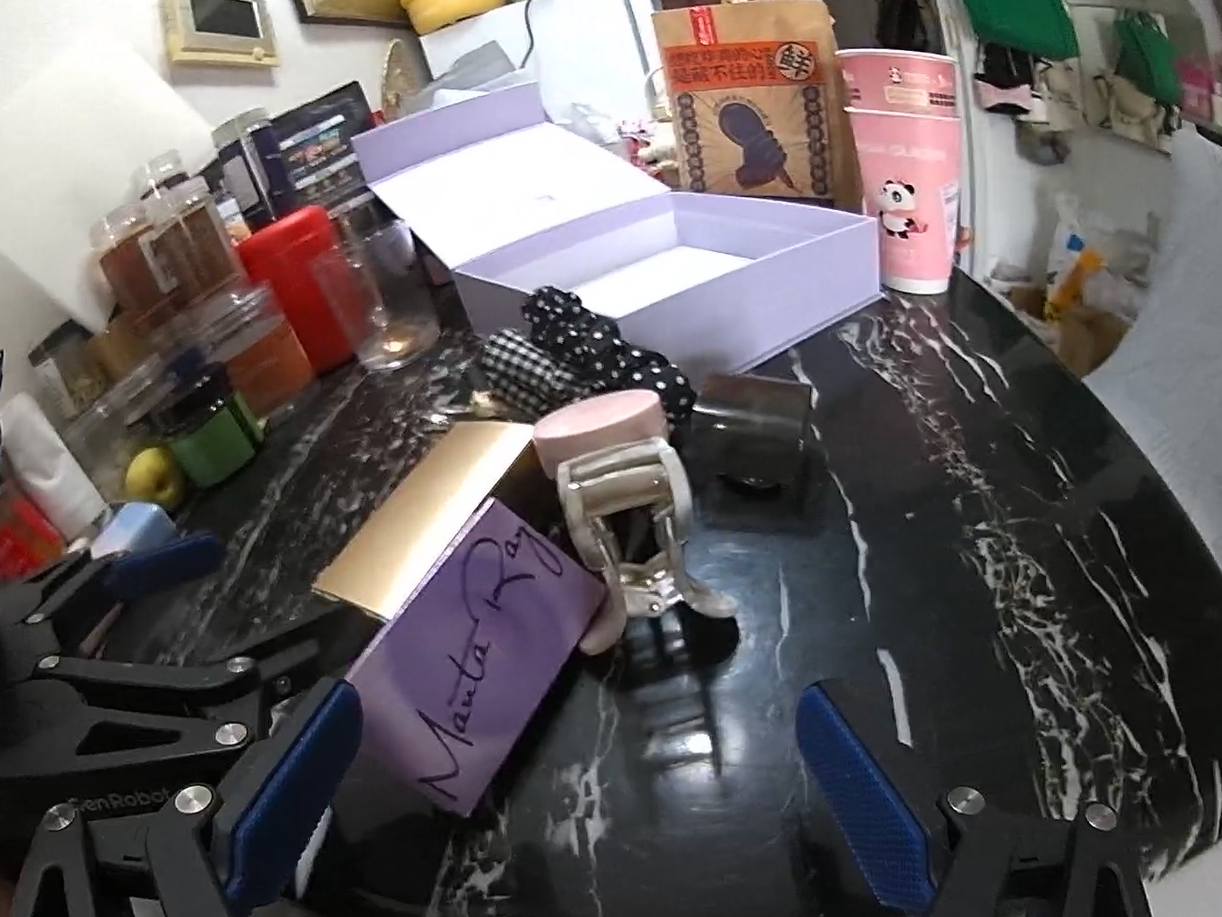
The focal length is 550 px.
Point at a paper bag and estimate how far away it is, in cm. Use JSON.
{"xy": [750, 71], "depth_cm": 31.9}
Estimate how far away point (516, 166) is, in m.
0.461
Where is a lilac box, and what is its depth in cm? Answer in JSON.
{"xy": [457, 671], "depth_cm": 14.7}
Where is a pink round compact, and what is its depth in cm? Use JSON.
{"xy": [616, 417], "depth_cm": 18.4}
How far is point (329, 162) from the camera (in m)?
0.446
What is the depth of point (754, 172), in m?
0.385
